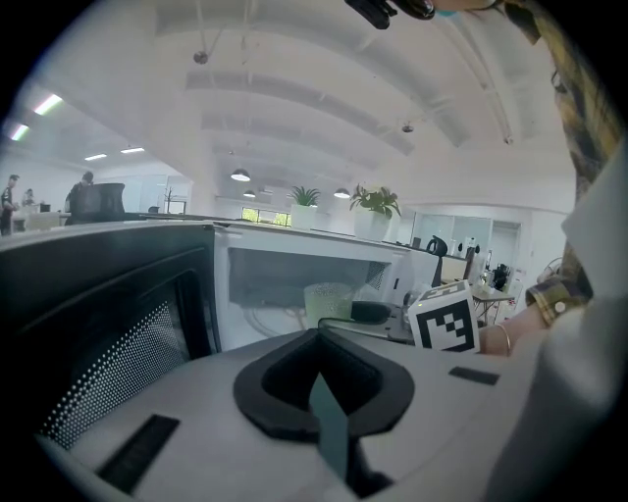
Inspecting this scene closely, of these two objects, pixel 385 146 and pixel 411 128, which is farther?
pixel 385 146

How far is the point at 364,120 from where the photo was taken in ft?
8.23

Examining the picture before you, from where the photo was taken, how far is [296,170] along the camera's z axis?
14.921 ft

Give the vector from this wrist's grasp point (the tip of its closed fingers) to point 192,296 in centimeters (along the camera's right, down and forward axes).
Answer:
(-12.8, -0.9, 0.8)

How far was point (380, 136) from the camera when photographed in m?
2.84

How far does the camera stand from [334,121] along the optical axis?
2694mm

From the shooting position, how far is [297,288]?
503mm

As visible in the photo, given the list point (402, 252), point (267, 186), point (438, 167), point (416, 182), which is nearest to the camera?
point (402, 252)

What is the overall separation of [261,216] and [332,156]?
3296 millimetres

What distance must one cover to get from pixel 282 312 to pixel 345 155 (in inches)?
179.55

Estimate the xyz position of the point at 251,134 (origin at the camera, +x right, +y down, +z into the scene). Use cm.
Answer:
(-168.2, -310.5, 312.6)

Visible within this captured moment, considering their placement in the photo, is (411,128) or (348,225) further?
(348,225)

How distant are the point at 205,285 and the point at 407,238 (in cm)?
553.4

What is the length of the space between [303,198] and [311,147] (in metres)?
4.31

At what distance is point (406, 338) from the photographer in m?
0.13

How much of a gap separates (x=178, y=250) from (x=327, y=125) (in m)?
4.08

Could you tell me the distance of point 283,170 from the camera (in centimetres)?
457.2

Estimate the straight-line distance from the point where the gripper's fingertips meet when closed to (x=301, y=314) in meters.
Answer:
0.27

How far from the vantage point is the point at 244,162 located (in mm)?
4124

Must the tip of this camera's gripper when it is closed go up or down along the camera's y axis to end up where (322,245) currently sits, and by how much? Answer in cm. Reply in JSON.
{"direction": "up", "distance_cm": 6.2}

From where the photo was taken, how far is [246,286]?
421 mm

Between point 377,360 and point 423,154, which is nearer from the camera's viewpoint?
point 377,360

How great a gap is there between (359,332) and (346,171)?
200.68 inches

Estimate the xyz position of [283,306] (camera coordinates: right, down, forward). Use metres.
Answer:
(-0.086, 0.146, 0.378)

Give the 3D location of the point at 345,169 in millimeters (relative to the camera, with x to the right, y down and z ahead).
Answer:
(966, -2635, 4284)

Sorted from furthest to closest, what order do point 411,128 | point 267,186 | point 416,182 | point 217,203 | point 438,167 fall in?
point 267,186 → point 217,203 → point 416,182 → point 438,167 → point 411,128

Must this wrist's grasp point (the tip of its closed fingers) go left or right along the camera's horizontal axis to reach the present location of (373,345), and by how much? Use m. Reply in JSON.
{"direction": "right", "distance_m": 0.024}
